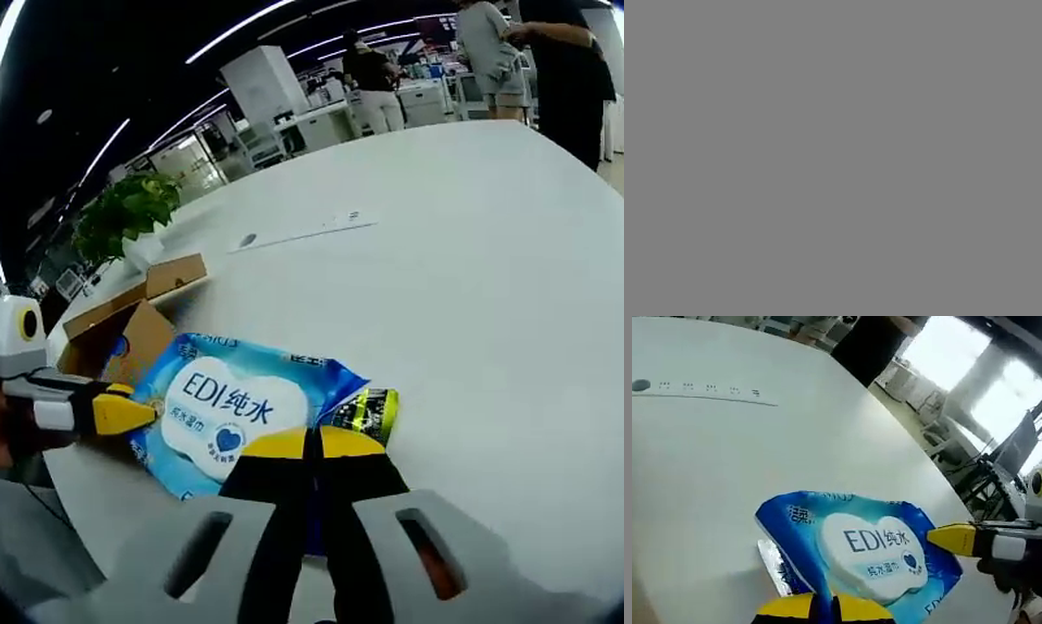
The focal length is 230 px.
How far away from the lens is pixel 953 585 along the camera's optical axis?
172mm

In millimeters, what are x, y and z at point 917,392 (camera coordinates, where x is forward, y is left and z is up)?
(4046, -1549, 1496)

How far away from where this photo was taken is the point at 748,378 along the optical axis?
417 mm

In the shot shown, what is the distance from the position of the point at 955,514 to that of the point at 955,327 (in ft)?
15.735

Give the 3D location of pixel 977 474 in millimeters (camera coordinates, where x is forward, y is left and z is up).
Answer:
(776, -549, -8)

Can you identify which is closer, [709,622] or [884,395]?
[709,622]

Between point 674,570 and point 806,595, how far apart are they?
119 millimetres

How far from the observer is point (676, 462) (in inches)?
7.99

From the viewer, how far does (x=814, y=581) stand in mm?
109

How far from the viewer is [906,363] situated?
12.439 ft

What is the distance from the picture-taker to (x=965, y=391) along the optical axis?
11.819ft

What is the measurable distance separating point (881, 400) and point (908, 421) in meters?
0.542

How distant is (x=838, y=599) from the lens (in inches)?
3.85

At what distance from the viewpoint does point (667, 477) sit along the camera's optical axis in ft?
0.607

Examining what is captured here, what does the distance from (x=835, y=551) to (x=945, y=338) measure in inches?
198.51

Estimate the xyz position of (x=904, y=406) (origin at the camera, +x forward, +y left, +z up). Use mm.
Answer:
(4105, -1280, 1225)

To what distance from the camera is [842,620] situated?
78 mm

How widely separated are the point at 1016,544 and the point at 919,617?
10.4 cm

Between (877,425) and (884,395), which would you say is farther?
(884,395)

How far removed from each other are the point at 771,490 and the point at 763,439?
0.299 feet

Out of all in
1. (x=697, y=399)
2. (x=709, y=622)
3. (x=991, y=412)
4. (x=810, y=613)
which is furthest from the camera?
(x=991, y=412)

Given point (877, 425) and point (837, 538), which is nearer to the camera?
point (837, 538)

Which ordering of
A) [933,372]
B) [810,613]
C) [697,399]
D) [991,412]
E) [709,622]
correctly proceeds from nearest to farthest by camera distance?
1. [810,613]
2. [709,622]
3. [697,399]
4. [991,412]
5. [933,372]
